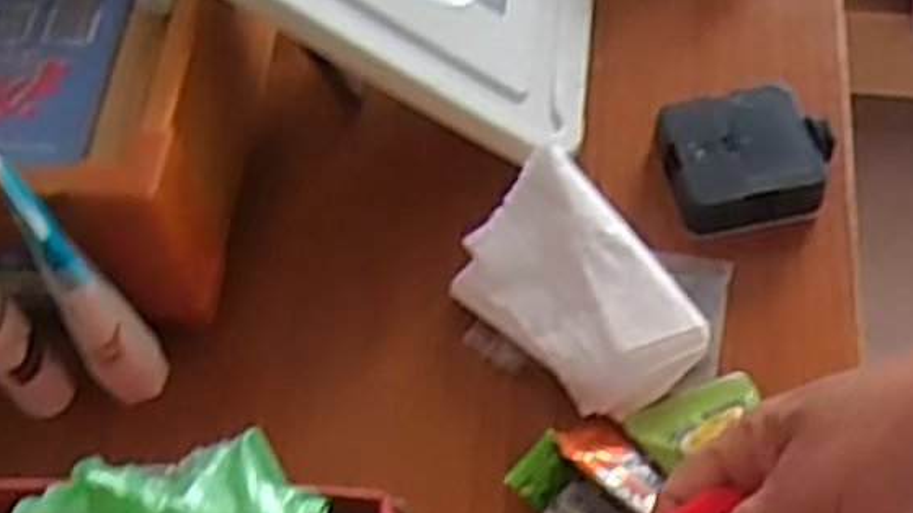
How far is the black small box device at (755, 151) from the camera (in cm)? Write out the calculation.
Edge pixels: (664, 174), (834, 140)
Real size ≈ 9.0 cm
Size in the image = sqrt((834 - 664)^2 + (174 - 140)^2) = 173 px
Focal length ≈ 1150 px
Depth = focal length * real size / size in the image = 1150 * 9.0 / 173 = 59.8 cm
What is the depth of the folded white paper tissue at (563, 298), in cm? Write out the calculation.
Edge pixels: (493, 212), (670, 390)
Real size ≈ 12.2 cm
Size in the image = sqrt((670 - 493)^2 + (390 - 212)^2) = 251 px
Depth = focal length * real size / size in the image = 1150 * 12.2 / 251 = 55.9 cm
